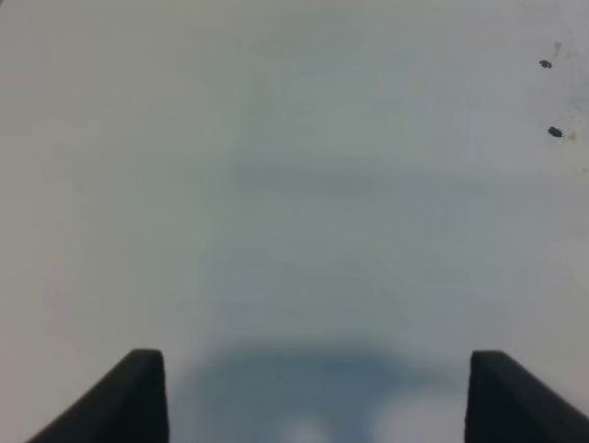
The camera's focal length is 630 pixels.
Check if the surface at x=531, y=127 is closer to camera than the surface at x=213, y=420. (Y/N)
N
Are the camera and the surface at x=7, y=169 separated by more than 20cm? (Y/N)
Y
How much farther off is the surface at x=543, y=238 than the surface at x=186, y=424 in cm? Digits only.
7.6
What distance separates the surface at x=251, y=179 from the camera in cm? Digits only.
37.7
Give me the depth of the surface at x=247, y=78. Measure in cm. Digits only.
42.8
